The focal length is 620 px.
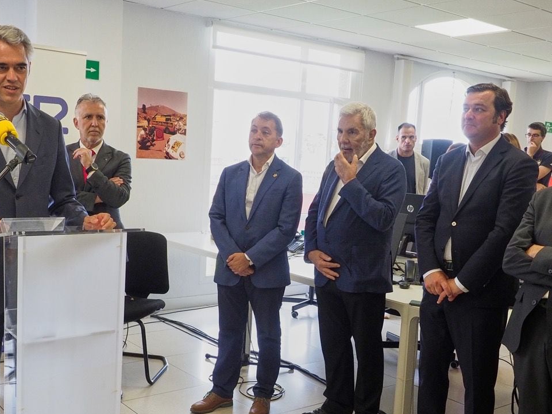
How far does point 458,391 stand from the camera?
14.1 feet

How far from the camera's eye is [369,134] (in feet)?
10.8

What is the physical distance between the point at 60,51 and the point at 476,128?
3103mm

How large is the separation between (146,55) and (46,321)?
15.0 ft

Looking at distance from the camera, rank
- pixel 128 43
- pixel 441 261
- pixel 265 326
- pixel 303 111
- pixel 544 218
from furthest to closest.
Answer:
pixel 303 111, pixel 128 43, pixel 265 326, pixel 441 261, pixel 544 218

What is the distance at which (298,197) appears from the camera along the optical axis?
3561 millimetres

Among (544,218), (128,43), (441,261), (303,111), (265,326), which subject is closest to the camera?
(544,218)

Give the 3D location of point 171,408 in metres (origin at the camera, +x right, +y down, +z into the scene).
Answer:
(-0.62, 1.20, 3.62)

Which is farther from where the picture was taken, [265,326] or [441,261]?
[265,326]

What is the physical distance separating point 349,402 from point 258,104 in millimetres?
4382

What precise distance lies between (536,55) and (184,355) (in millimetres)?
5716

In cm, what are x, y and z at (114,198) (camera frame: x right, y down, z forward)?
(-97, -5, 371)

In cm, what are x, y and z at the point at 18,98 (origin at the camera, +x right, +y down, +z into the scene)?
(-93, -39, 225)

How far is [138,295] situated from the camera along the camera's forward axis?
14.0 ft

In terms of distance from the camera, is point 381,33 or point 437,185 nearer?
point 437,185

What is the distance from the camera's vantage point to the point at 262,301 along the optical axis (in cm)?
350

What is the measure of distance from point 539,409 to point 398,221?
1991 mm

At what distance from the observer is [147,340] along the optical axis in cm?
505

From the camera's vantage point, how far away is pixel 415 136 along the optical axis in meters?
7.00

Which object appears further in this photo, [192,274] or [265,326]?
[192,274]

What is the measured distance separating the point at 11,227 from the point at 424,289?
1.95 m

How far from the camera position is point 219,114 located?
22.6 feet

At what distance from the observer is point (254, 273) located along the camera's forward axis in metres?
3.47
